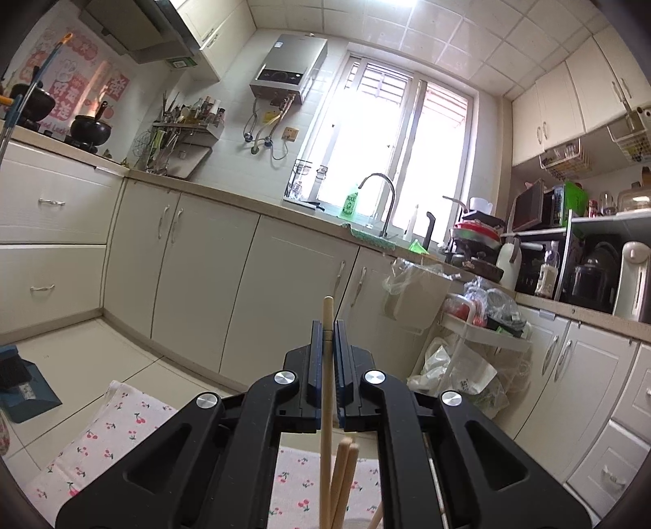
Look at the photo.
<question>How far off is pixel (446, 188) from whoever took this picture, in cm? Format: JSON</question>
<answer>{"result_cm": 151.9}</answer>
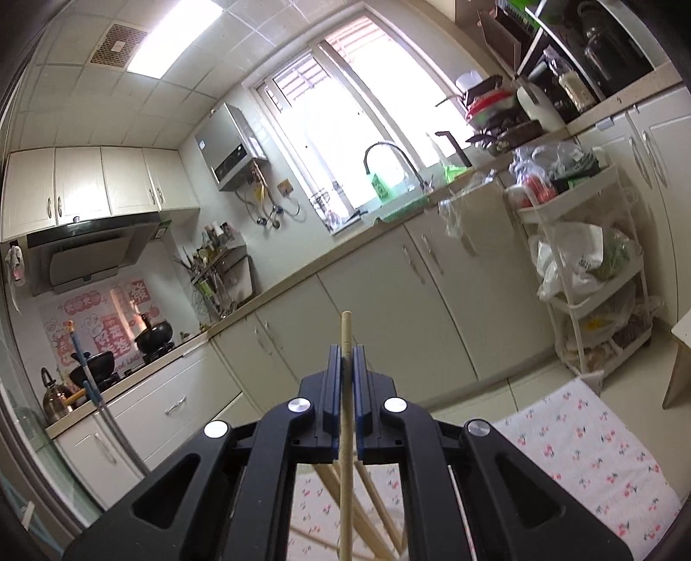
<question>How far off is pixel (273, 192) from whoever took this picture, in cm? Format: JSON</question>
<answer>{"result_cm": 155.0}</answer>
